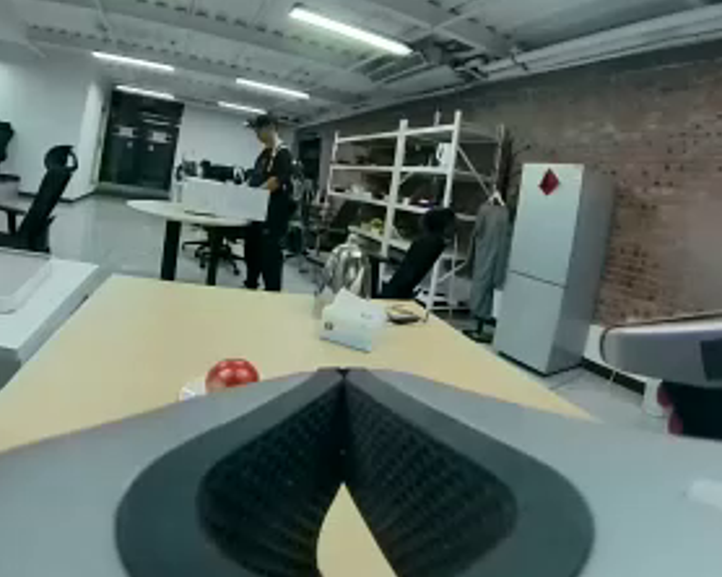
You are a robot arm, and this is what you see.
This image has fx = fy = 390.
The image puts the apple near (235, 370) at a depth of 0.56 m.
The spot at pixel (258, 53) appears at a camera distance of 4.31 m.
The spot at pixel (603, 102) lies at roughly 2.66 m from the camera.
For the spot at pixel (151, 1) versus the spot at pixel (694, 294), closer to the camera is the spot at pixel (694, 294).
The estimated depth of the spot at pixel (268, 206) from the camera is 2.91 m.
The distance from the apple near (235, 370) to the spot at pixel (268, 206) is 2.51 m.
